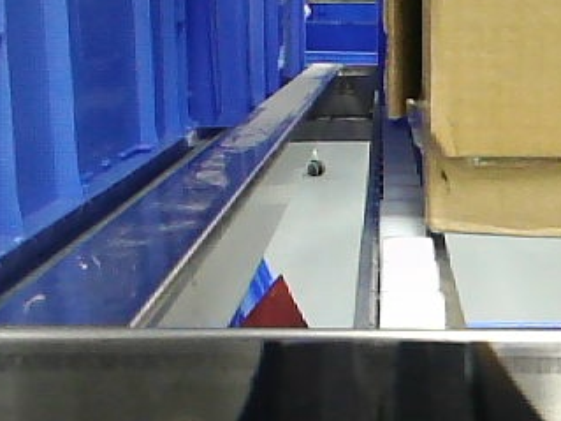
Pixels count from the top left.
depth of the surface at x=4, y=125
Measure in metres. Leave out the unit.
0.329
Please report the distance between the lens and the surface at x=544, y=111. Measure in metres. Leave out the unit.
0.336
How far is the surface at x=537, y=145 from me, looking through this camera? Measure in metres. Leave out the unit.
0.340
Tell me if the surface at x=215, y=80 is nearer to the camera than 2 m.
yes
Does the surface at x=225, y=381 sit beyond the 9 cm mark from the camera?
yes
